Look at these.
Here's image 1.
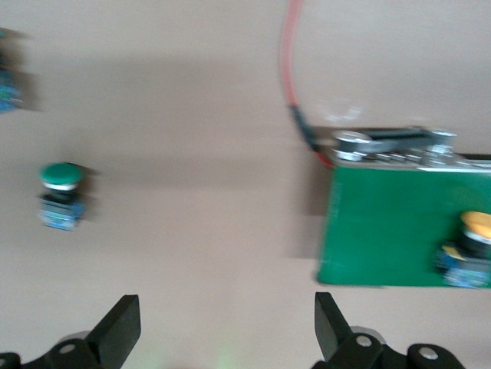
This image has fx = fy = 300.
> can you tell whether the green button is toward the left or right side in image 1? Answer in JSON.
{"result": "left"}
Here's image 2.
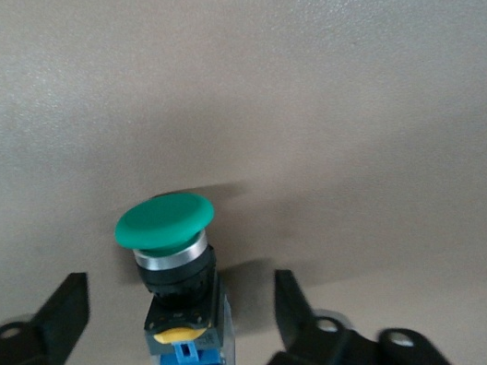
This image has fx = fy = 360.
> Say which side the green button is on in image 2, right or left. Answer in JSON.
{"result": "left"}
